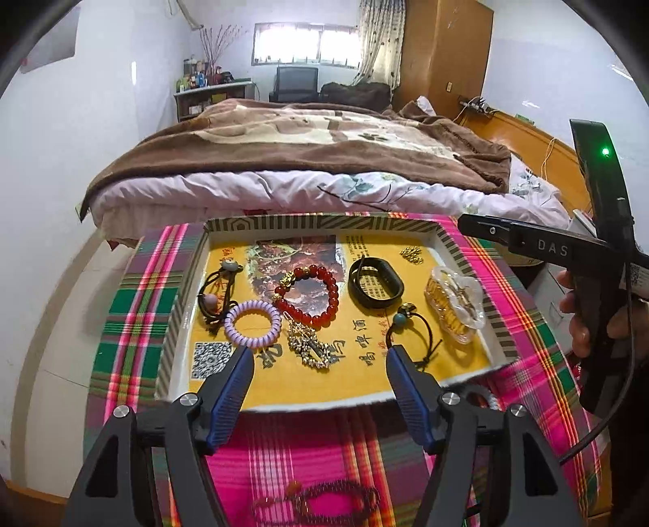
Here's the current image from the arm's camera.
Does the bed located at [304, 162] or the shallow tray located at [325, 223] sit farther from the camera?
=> the bed
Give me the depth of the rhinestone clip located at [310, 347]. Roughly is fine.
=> approximately 218 millimeters
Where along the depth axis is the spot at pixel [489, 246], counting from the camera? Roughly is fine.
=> approximately 374 millimeters
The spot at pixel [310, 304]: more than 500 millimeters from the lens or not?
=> no
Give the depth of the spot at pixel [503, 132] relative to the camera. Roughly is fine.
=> approximately 1194 millimeters
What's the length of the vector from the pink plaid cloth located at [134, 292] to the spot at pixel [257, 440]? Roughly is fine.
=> approximately 226 millimeters
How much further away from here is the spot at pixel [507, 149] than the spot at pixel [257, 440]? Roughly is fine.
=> approximately 774 millimeters
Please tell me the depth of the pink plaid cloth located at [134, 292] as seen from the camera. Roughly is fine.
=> approximately 242 millimeters
